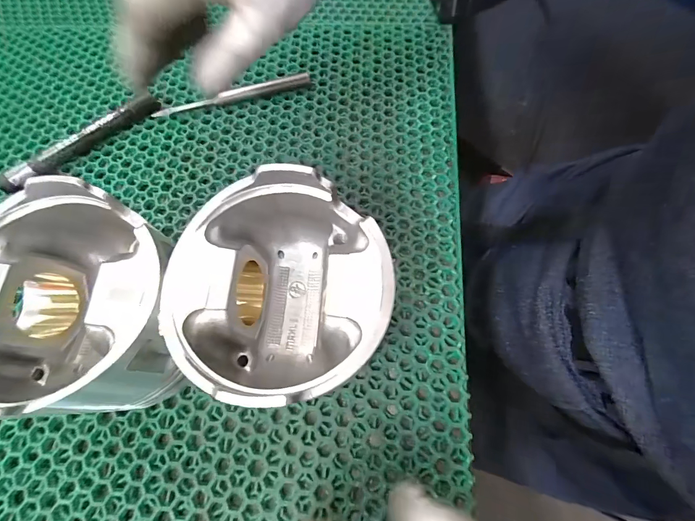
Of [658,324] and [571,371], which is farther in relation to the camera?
[571,371]

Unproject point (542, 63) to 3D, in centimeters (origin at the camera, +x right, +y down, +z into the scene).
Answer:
(33.2, -33.6, 58.7)

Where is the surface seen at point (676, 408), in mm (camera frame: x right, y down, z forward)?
(164, 74, 172)

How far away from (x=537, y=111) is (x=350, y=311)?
0.684 metres

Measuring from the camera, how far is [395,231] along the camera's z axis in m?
0.274

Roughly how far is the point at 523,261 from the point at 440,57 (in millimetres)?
218

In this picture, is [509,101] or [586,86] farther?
[509,101]

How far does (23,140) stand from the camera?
1.022 feet

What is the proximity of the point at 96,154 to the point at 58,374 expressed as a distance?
203mm

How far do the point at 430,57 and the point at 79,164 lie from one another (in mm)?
340

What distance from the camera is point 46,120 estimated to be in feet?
1.053

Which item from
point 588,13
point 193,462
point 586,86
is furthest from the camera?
point 586,86

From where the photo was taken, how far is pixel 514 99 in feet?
2.150

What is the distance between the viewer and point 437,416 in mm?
224

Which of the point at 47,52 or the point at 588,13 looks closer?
the point at 47,52

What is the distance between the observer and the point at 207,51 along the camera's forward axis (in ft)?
0.637

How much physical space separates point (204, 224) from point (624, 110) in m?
0.721

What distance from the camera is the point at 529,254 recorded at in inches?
13.19

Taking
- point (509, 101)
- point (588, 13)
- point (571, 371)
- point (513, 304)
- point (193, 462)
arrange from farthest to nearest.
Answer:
point (509, 101) → point (588, 13) → point (513, 304) → point (571, 371) → point (193, 462)

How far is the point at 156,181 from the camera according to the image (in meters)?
0.294

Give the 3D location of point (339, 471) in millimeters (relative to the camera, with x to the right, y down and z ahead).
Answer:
(-5, 132, 214)

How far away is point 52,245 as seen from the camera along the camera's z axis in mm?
205

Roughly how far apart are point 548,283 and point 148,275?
30.2 centimetres
